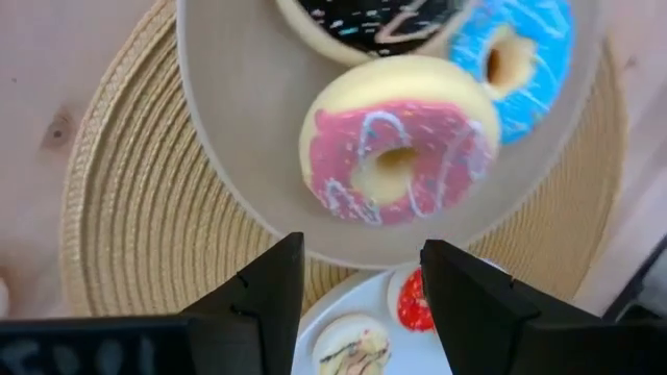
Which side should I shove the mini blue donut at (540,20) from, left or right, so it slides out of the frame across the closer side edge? left
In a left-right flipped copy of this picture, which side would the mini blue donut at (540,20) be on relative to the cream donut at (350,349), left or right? left
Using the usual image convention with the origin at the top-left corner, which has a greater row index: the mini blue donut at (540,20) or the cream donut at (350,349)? the cream donut
